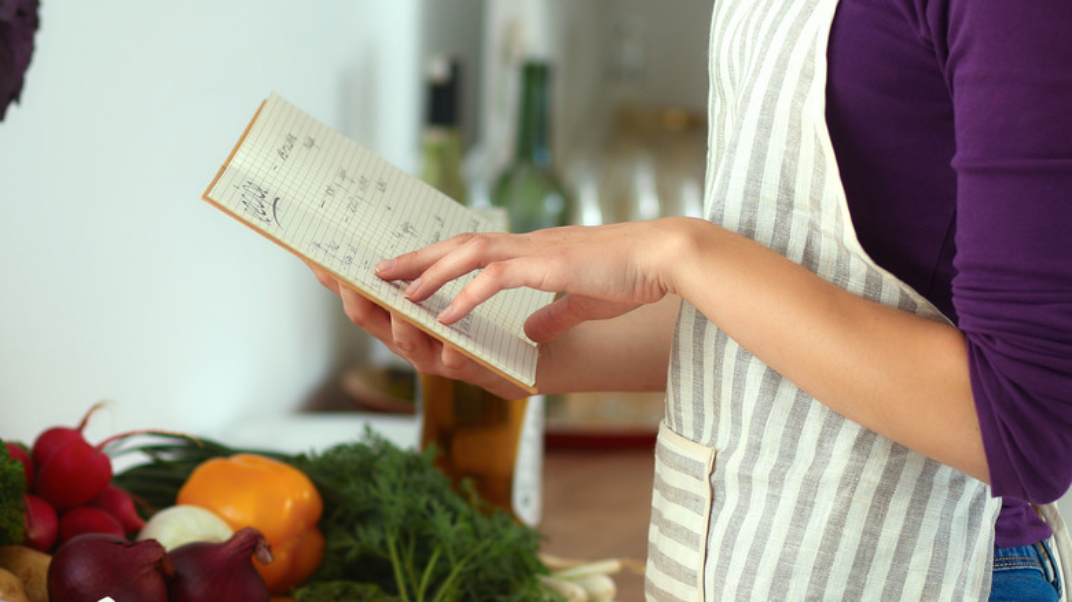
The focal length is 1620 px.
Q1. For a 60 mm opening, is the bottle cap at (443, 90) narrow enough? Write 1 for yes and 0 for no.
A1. 1

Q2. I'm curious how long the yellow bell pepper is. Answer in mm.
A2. ~94 mm

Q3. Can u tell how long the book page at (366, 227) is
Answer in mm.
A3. ~178 mm

